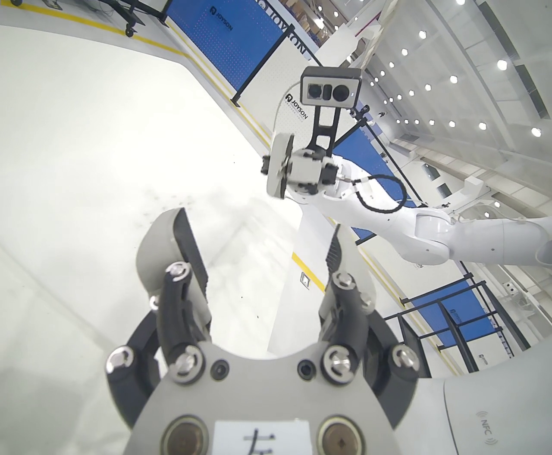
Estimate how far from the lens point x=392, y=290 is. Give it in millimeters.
3684mm
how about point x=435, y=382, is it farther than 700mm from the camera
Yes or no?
No
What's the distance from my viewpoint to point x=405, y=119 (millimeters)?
5791mm
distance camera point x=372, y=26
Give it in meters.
4.184m
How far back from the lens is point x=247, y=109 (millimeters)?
2777mm
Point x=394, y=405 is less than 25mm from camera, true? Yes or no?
No
